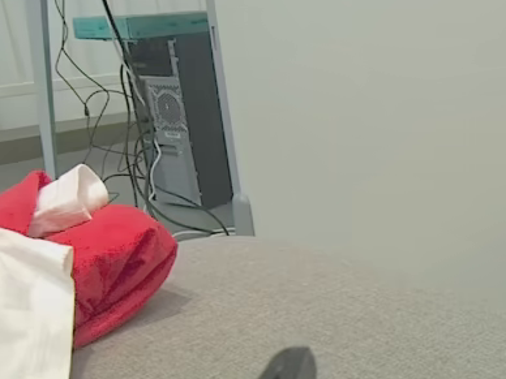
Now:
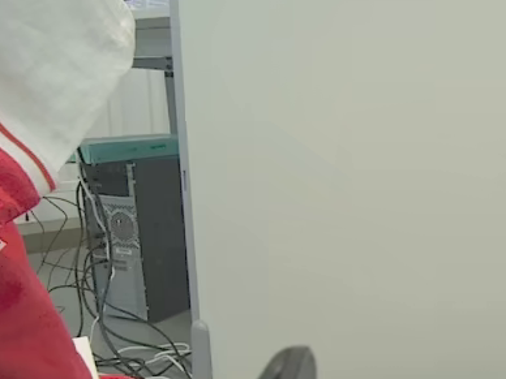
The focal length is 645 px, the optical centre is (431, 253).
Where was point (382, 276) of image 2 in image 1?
[421, 133]
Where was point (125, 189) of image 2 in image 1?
[169, 68]
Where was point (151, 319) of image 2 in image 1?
[206, 205]
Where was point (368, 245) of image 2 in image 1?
[405, 98]
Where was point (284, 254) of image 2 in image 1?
[319, 116]
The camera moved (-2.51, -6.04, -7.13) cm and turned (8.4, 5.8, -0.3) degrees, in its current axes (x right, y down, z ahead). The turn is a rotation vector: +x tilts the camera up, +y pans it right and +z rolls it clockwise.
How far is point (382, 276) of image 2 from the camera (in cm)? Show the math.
Same point in image 1: (421, 133)
Lens distortion: small
Without the rotation = (421, 133) rotated by (-8.4, -5.8, 0.3) degrees = (356, 228)
Parallax in y = 228 - 276 = -48 px
Pixels from centre = 228 - 253 = -25 px
Depth = (focal length * move down - pixels from centre * move ahead) / parallax = (645 * (-6.04) - (-25) * (-7.13)) / (-48) = (-3895.8 - 178.25) / (-48) = -4074.05 / (-48) = 84.9 cm
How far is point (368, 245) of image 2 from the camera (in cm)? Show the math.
Same point in image 1: (405, 98)
Lens distortion: small
Without the rotation = (405, 98) rotated by (-8.4, -5.8, 0.3) degrees = (341, 194)
Parallax in y = 194 - 245 = -51 px
Pixels from centre = 194 - 253 = -59 px
Depth = (focal length * move down - pixels from centre * move ahead) / parallax = (645 * (-6.04) - (-59) * (-7.13)) / (-51) = (-3895.8 - 420.67) / (-51) = -4316.47 / (-51) = 84.6 cm
